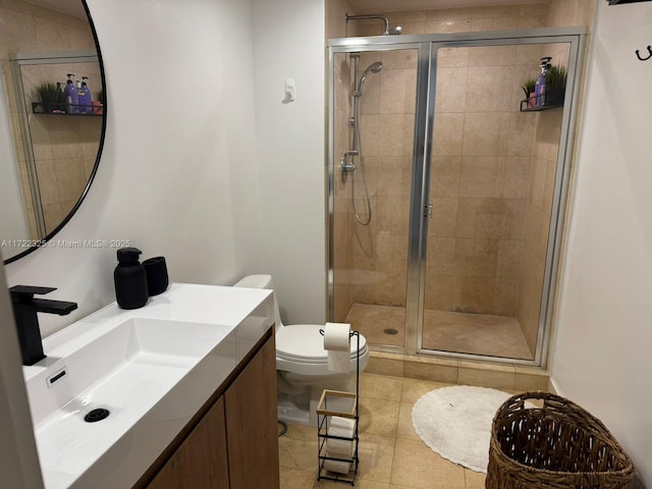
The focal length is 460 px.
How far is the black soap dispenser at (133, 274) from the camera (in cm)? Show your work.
Opposite edges: (125, 247), (133, 309)
Physical size: about 21.1 cm
Size in the image = sqrt((133 - 125)^2 + (309 - 247)^2) = 63 px
Depth = focal length * physical size / size in the image = 460 * 21.1 / 63 = 154.1 cm
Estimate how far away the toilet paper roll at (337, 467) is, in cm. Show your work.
Opposite edges: (323, 464), (350, 468)
Physical size: about 12.5 cm
Size in the image = sqrt((350 - 323)^2 + (468 - 464)^2) = 27 px
Depth = focal length * physical size / size in the image = 460 * 12.5 / 27 = 213.0 cm
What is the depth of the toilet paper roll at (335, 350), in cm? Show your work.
Opposite edges: (337, 322), (336, 372)
Physical size: about 22.7 cm
Size in the image = sqrt((337 - 336)^2 + (372 - 322)^2) = 50 px
Depth = focal length * physical size / size in the image = 460 * 22.7 / 50 = 208.8 cm
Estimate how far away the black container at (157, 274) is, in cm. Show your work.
Opposite edges: (153, 257), (160, 294)
Physical size: about 13.7 cm
Size in the image = sqrt((160 - 153)^2 + (294 - 257)^2) = 38 px
Depth = focal length * physical size / size in the image = 460 * 13.7 / 38 = 165.8 cm
